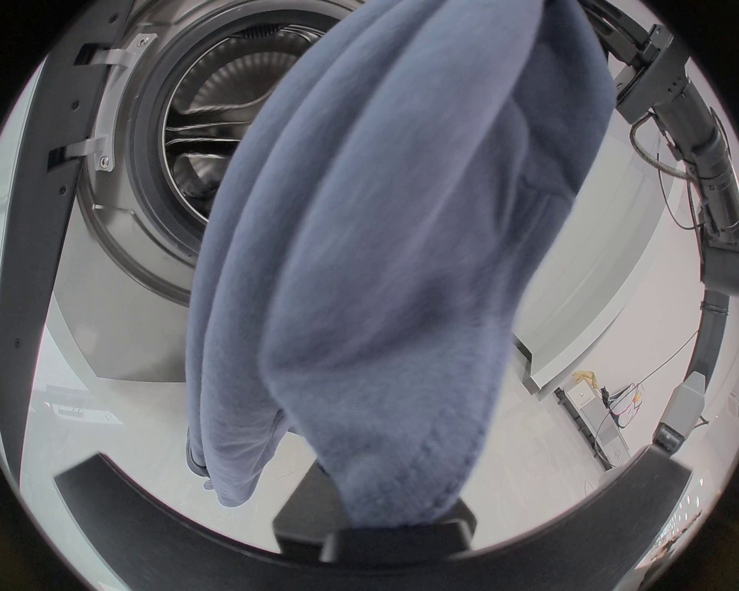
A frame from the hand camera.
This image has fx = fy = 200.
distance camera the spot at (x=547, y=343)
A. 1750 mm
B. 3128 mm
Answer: A
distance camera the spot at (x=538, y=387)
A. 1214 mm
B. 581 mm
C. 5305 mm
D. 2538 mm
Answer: A
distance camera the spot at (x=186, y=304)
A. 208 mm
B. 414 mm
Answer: A
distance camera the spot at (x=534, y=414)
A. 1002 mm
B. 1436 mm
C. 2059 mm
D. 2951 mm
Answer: A
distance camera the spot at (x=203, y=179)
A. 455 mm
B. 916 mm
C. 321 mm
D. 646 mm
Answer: C
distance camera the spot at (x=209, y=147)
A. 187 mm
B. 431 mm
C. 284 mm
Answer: C
